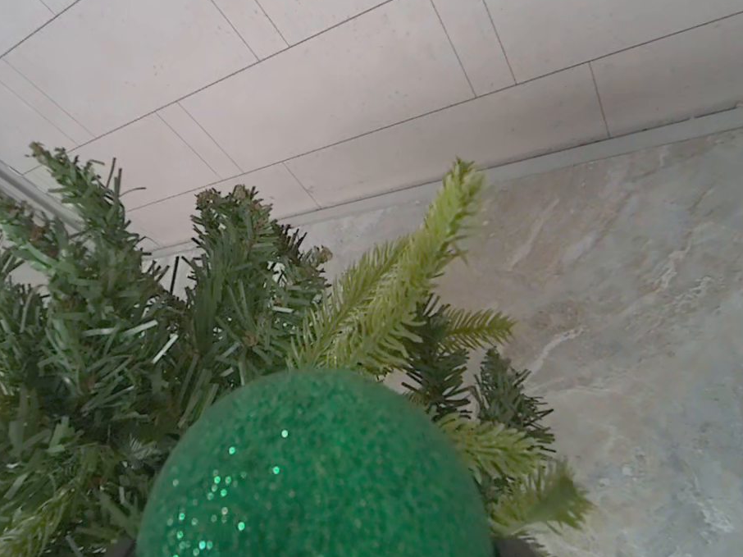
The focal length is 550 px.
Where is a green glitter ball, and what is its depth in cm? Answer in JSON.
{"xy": [312, 548], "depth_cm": 7.2}
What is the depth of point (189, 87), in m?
0.577
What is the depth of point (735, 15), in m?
0.409
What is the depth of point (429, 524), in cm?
7.6
